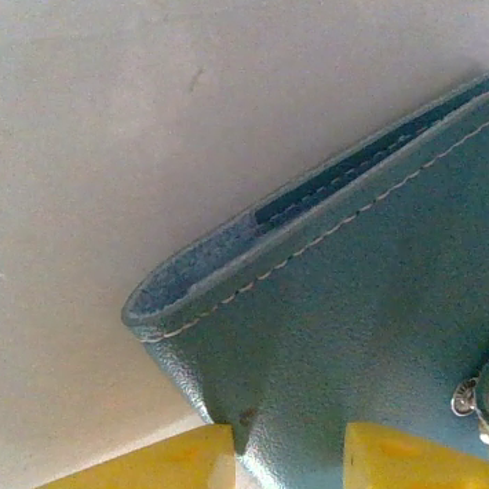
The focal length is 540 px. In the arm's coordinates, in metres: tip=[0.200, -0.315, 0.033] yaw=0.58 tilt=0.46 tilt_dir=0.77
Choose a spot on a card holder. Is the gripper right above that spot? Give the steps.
Card holder: at (390, 291)
Spot straight below the gripper: (289, 450)
Error right in the picture ≈ 0.018 m
Error up in the picture ≈ 0.026 m
Picture right, in the arm's axes = (cos(yaw), sin(yaw)) = (cos(0.58), sin(0.58)) = (0.836, 0.548)
Picture up, in the arm's axes = (-sin(yaw), cos(yaw)) = (-0.548, 0.836)
Move = error right × picture right + error up × picture up = 0.018 × (0.836, 0.548) + 0.026 × (-0.548, 0.836) = (0.001, 0.032) m
Goal = tip + move = (0.200, -0.315) + (0.001, 0.032) = (0.201, -0.283) m
Length of the move = √(0.001² + 0.032²) = 0.032 m
Lined up (within 0.02 m)? 0.032 ≥ 0.02, so no
